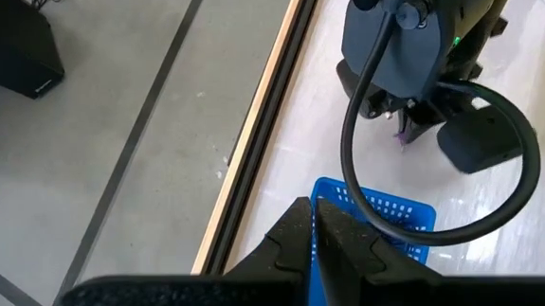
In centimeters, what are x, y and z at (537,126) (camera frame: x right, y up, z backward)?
(27.4, 2.8, -30.3)

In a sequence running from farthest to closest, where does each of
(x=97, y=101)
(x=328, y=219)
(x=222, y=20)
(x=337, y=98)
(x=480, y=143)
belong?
(x=97, y=101) → (x=222, y=20) → (x=337, y=98) → (x=480, y=143) → (x=328, y=219)

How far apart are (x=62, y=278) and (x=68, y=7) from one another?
1.771 m

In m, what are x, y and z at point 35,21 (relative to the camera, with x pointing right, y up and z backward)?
(-1.585, 0.883, -2.119)

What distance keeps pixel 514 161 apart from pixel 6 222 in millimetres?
2298

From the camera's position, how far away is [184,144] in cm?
148.0

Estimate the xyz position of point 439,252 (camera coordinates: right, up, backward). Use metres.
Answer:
(0.169, -0.101, -0.302)

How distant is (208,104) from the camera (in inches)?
58.92

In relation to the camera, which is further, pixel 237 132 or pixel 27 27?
pixel 27 27

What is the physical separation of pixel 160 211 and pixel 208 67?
739mm

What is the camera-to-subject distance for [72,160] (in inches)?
67.61

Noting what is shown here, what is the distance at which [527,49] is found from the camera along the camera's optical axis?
1.071 ft

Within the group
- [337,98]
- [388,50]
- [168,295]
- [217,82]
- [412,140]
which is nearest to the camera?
[168,295]

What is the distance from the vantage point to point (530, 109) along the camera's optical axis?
0.310 meters

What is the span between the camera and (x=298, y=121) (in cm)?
39.5

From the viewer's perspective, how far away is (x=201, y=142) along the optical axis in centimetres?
144.6

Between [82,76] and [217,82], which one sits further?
[82,76]

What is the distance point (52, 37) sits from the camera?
2.135m

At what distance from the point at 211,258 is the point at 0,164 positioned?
2.206 meters

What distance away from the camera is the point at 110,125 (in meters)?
1.693

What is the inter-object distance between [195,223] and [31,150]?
49.16 inches

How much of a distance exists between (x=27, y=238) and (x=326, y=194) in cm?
195.8

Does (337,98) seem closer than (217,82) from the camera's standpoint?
Yes
